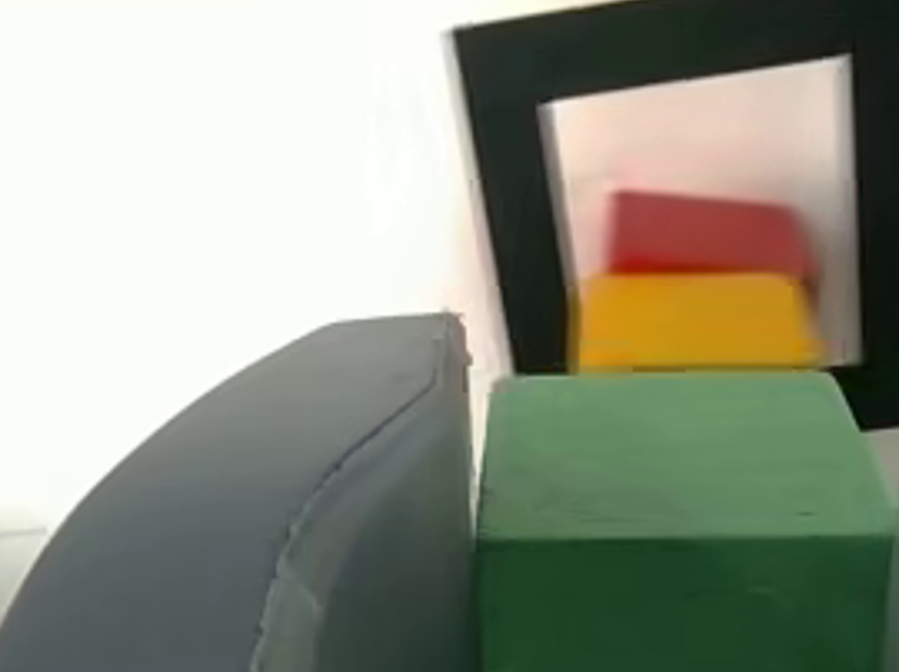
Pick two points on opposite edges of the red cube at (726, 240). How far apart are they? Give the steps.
Real size ≈ 4.3 cm
Edge pixels: (611, 227), (812, 251)
Apparent size = sqrt((812 - 611)^2 + (251 - 227)^2) = 202 px
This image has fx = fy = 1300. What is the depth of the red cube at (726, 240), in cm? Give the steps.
Depth = focal length * real size / apparent size = 1300 * 4.3 / 202 = 27.7 cm
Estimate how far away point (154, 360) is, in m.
0.315
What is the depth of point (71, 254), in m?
0.303
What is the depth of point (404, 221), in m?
0.291
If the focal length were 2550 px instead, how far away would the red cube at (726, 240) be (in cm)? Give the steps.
Depth = focal length * real size / apparent size = 2550 * 4.3 / 202 = 54.3 cm
